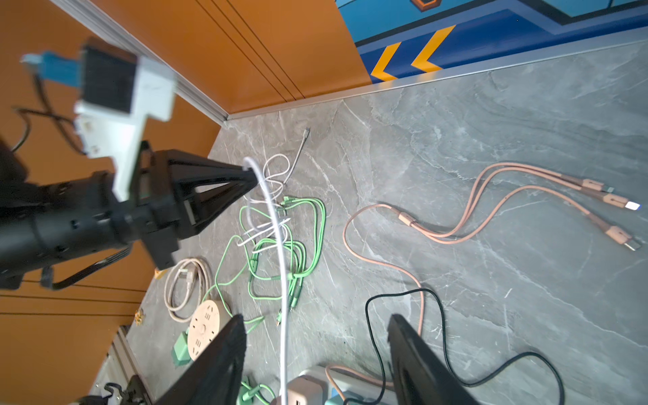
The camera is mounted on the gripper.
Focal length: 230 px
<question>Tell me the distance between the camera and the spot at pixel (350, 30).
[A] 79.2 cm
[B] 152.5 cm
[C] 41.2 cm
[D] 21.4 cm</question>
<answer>C</answer>
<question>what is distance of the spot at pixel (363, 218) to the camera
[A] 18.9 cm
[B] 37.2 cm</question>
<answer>B</answer>
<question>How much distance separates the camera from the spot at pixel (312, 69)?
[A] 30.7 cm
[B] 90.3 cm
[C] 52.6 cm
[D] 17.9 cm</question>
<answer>C</answer>
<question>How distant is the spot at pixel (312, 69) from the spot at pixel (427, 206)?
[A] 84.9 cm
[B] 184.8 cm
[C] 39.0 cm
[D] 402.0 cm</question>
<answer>C</answer>
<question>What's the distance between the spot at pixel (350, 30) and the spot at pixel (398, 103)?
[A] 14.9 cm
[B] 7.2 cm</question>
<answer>A</answer>
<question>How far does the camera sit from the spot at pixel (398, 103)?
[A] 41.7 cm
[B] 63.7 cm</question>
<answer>A</answer>
